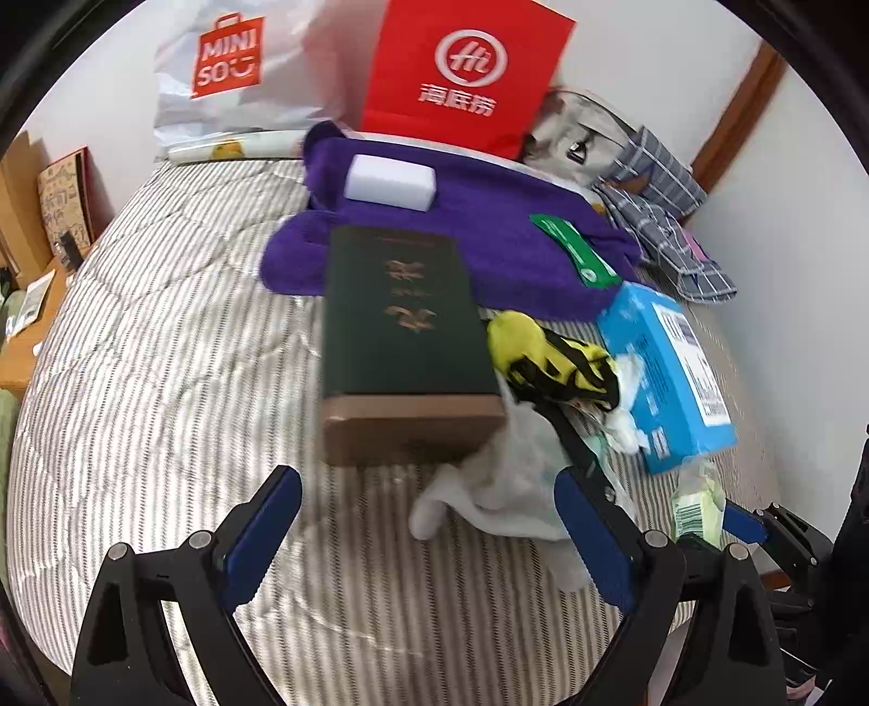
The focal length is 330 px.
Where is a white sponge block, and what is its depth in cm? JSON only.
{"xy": [391, 182], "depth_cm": 26.5}
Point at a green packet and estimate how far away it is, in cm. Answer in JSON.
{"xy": [576, 250], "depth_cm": 32.8}
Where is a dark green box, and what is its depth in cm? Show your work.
Pixel: (397, 326)
Opposite edges: (322, 345), (486, 341)
Apparent size = √((486 − 322)² + (345 − 341)²) = 164 px
True size ≈ 7.3 cm
Distance = focal length × true size ÷ apparent size = 330 × 7.3 ÷ 164 = 14.7 cm
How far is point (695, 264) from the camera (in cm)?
39.2
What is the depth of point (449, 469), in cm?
15.2
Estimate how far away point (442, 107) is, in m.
0.325
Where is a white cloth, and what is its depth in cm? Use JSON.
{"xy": [500, 478], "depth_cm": 14.8}
